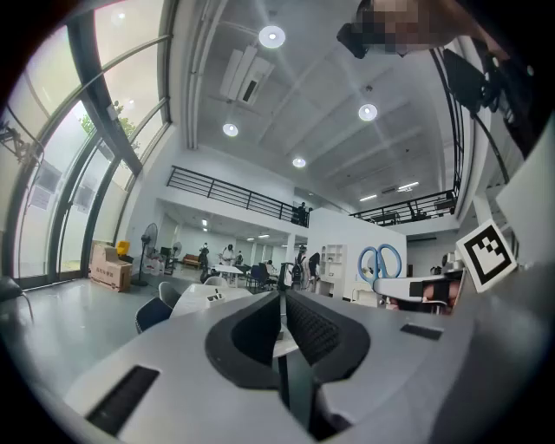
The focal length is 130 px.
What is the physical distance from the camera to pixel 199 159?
4.092m

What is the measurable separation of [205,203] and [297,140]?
4165 mm

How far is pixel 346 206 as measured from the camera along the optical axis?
724.8 centimetres

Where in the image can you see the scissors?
(379, 263)

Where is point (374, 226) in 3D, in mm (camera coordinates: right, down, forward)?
(2749, 82, 3309)

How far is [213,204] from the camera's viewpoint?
403.3 cm

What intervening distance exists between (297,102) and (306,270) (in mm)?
4959

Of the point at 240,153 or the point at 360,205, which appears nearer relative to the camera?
the point at 240,153

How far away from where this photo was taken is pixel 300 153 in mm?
5290

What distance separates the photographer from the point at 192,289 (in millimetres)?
1027

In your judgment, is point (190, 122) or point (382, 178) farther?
point (382, 178)

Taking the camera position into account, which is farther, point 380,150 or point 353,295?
point 380,150

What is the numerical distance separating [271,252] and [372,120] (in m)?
8.177

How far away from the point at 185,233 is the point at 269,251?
16.125ft

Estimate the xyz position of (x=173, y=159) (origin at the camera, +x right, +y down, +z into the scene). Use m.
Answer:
(-3.491, -2.154, 3.383)

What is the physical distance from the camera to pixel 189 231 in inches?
239.95

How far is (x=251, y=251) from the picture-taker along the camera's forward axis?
7.532 m

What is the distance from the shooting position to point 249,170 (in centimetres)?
495.8
